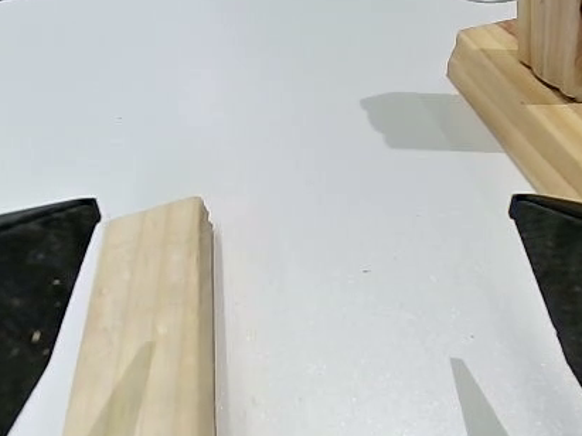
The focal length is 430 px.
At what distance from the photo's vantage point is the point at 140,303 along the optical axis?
5.79 inches

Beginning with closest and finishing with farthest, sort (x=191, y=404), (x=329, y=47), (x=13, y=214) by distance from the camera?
(x=13, y=214) → (x=191, y=404) → (x=329, y=47)

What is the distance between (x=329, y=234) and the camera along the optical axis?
0.18 metres

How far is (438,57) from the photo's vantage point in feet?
0.82

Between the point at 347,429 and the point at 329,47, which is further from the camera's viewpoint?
the point at 329,47

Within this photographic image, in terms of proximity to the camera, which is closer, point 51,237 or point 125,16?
point 51,237

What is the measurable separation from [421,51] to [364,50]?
0.04m

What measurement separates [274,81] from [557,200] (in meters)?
0.21

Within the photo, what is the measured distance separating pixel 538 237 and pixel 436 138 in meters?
0.13

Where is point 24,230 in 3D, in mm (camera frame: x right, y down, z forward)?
(-47, 2, 81)

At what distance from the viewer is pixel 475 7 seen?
286 millimetres

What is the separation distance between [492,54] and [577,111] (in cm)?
5.2

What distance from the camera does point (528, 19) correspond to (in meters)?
0.17

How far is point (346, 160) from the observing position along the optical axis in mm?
206

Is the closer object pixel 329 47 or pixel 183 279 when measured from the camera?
pixel 183 279

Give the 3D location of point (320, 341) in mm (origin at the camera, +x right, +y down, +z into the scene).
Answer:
(10, 42, 149)

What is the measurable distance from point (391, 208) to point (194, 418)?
108 mm

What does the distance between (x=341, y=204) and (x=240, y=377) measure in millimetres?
82

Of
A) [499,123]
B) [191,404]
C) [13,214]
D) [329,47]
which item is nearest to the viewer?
[13,214]

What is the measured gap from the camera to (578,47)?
5.97 inches

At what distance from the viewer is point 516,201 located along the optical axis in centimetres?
9.0

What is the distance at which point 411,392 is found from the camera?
133mm

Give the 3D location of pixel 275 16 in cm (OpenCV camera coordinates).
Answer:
(-1.1, -15.3, 32.1)
